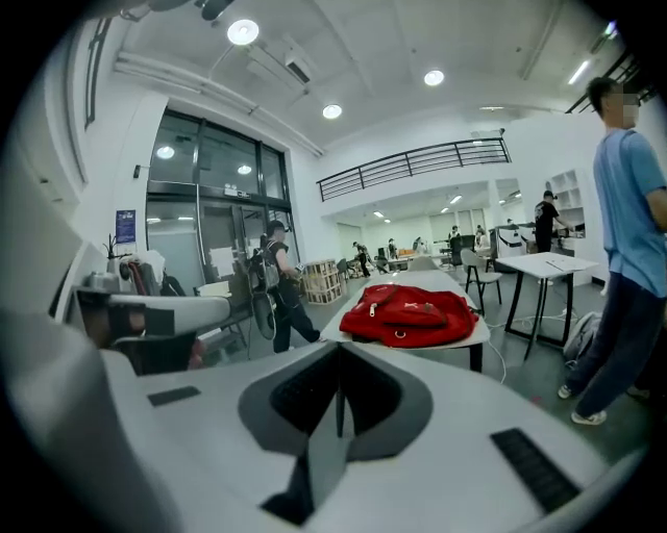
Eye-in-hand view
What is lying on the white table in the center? A red bag
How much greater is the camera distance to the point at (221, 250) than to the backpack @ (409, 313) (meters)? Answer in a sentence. The distance from the camera to the point at (221, 250) exceeds that to the backpack @ (409, 313) by 2.18 metres.
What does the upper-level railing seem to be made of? Black metal
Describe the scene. This is a wide-angle view of a bright, white, high-ceilinged workspace with tables, chairs and a railed upper level. A red bag rests on a table in the middle, and a person in a blue shirt stands at the right. Another person wearing a backpack is near the large glass doors on the left, with more people in the background.
